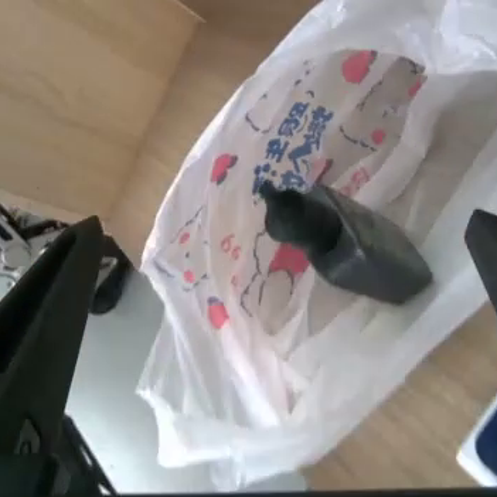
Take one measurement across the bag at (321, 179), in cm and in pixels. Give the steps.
True size ≈ 18.8 cm
Opposite edges: (237, 93), (461, 322)
Size in the image = sqrt((461 - 237)^2 + (322 - 93)^2) = 320 px
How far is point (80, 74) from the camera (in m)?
0.594
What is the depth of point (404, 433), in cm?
32.0
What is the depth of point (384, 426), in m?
0.331
